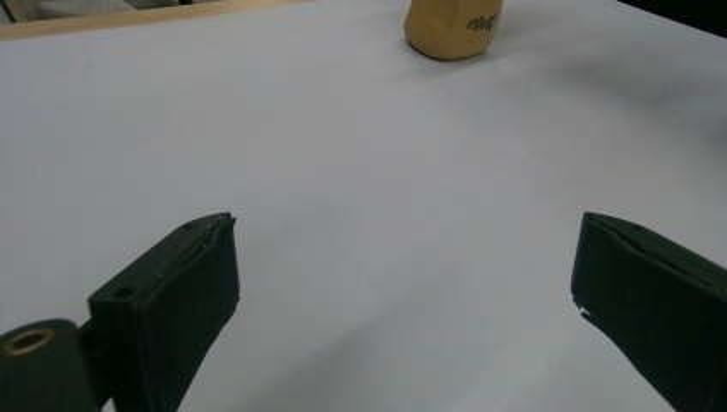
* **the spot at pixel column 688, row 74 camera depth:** 0.370 meters.
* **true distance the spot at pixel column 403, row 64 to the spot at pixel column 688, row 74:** 0.295 meters.
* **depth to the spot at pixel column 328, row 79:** 0.289 meters.
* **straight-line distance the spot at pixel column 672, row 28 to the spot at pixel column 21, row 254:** 0.674 meters.
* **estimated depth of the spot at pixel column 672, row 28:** 0.472 meters.
